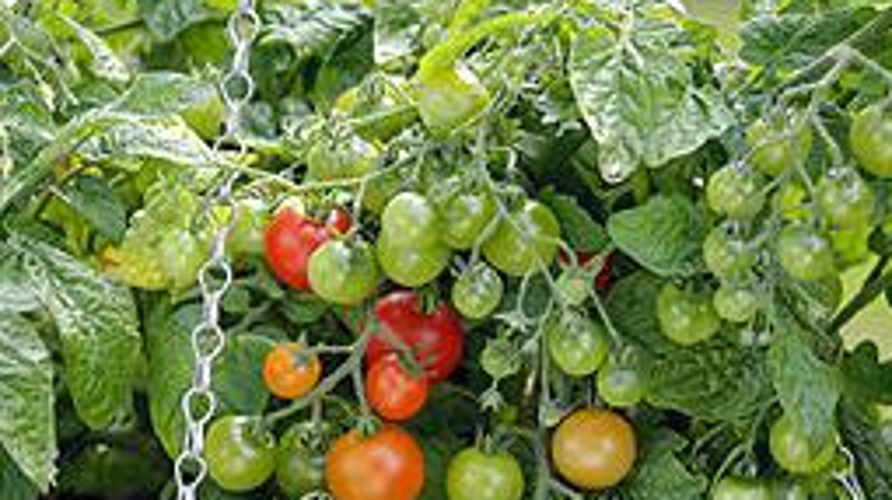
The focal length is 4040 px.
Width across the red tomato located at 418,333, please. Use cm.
2.8
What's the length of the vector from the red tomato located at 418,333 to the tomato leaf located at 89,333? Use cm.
9.5
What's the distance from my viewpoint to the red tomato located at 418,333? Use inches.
46.5
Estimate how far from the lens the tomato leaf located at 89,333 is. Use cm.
117.5
